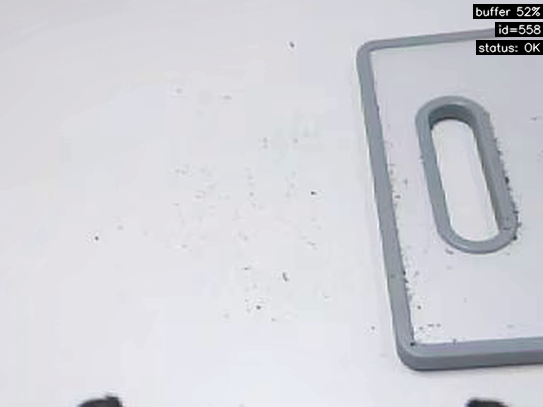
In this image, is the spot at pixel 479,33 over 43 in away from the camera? No
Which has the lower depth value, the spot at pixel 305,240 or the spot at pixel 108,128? The spot at pixel 305,240
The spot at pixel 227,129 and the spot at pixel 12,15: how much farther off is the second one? ~3.6 in
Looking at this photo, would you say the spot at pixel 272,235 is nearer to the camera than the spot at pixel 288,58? Yes
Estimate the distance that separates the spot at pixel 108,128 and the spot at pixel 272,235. ~5.2 in
